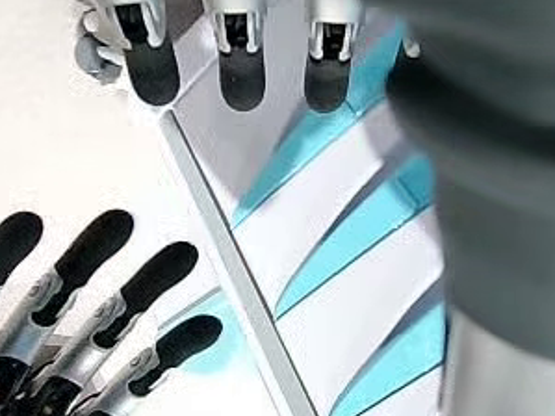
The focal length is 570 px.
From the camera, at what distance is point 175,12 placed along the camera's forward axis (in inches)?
34.84

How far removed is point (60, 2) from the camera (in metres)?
0.870

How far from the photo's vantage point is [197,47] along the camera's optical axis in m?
0.756

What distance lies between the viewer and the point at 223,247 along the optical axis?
2.063 ft

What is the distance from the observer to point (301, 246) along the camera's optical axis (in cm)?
56.2

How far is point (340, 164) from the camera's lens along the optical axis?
565 millimetres

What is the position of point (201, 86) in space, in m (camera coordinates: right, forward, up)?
(-0.096, 0.728, 0.150)

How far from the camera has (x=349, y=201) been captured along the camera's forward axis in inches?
21.39

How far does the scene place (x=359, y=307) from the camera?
1.652 feet

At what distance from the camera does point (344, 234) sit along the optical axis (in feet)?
1.758
